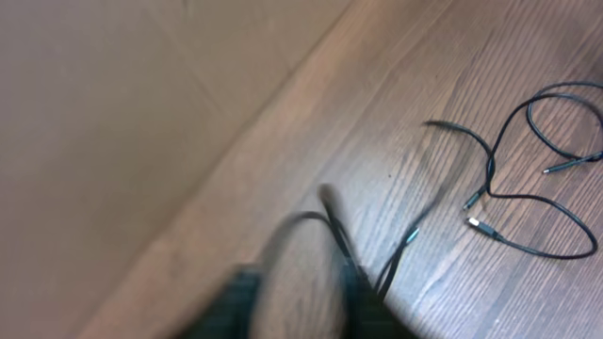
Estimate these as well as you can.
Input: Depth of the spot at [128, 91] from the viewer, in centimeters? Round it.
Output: about 36 centimeters
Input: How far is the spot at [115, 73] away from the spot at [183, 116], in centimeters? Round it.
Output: about 11 centimeters
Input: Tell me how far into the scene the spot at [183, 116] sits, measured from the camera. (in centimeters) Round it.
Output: about 44 centimeters
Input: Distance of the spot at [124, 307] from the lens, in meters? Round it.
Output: about 0.47 meters
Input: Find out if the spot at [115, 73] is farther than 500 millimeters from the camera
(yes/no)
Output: no
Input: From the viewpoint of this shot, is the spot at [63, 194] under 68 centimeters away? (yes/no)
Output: yes
